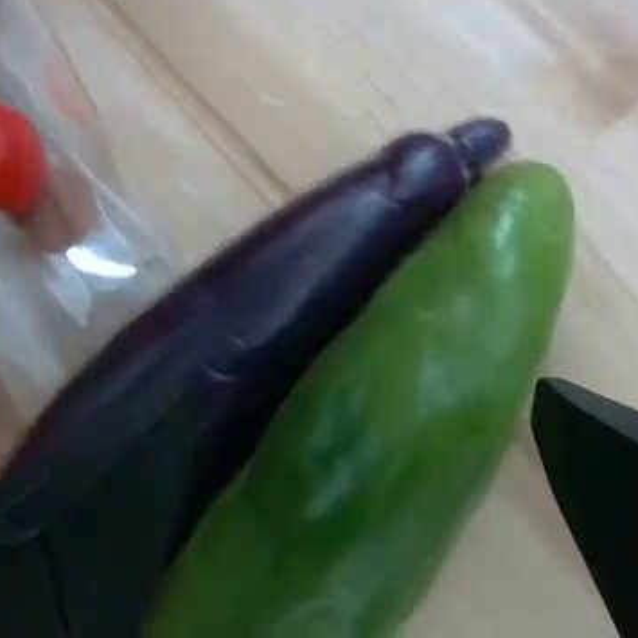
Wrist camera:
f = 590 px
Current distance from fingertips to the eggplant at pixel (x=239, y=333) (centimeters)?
3.8cm in a straight line.
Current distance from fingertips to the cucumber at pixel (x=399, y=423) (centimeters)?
1.0cm in a straight line.
